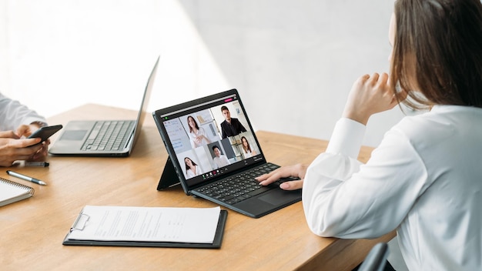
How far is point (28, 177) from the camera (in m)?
1.708
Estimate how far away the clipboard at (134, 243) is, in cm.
134.0
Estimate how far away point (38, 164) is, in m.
1.817
